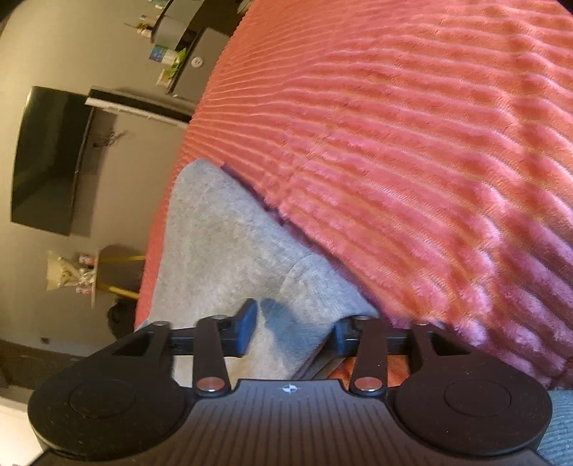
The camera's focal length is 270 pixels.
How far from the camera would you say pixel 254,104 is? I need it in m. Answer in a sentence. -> The z-distance from the camera to pixel 254,104 is 0.288 meters.
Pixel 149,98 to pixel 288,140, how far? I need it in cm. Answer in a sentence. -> In the real scene, pixel 149,98 and pixel 288,140 are separated by 170.8 centimeters, point to point.
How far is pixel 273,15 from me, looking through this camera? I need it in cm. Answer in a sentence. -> In camera coordinates, pixel 273,15 has a depth of 31.6 centimeters.
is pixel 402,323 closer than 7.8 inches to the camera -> Yes
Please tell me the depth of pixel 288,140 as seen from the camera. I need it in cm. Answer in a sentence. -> Pixel 288,140 has a depth from the camera of 22.3 centimeters.
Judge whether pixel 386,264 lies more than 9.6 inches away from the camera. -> No
